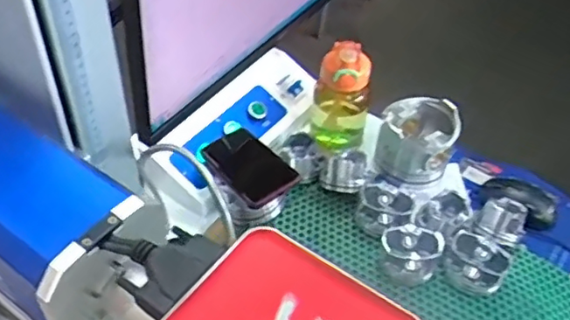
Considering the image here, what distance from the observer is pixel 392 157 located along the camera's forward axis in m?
0.927

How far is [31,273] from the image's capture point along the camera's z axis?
37.5 cm

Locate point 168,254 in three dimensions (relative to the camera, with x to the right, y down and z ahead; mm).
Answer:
(-69, 56, 356)

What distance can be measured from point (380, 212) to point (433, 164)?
0.509 feet

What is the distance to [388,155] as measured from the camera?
92.5 centimetres

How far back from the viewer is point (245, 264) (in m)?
0.345

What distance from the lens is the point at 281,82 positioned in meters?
1.016

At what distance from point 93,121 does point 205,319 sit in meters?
0.286

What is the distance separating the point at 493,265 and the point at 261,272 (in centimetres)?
52.7

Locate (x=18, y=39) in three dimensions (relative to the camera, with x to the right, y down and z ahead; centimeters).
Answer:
(-20.6, -9.3, 46.3)

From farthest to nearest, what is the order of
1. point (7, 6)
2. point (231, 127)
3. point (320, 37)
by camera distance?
point (320, 37) → point (231, 127) → point (7, 6)

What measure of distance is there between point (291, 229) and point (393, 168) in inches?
7.80

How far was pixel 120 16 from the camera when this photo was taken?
498 mm

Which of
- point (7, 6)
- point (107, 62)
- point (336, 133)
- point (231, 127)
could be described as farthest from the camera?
point (336, 133)

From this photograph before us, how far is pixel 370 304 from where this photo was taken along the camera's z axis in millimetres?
328

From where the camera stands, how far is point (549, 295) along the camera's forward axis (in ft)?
2.668

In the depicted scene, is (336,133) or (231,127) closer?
(231,127)

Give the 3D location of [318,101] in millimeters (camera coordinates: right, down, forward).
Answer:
(55, -95, 979)

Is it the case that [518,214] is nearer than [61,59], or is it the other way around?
[61,59]

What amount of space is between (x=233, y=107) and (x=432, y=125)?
31.8cm

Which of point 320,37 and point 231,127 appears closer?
point 231,127

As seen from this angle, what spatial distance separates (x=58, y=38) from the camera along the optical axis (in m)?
0.460

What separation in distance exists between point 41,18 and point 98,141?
0.144 meters
